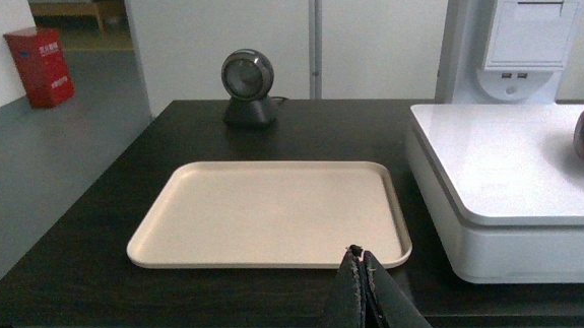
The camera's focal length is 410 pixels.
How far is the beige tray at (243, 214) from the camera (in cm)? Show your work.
True size ≈ 30.0 cm
Endpoints: (146, 214), (401, 214)
Size in pixels = 401 - 146 = 255 px
Depth = focal length * true size / size in pixels = 410 * 30.0 / 255 = 48.2 cm
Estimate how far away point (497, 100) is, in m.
0.65
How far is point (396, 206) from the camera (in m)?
0.49
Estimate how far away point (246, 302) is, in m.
0.38
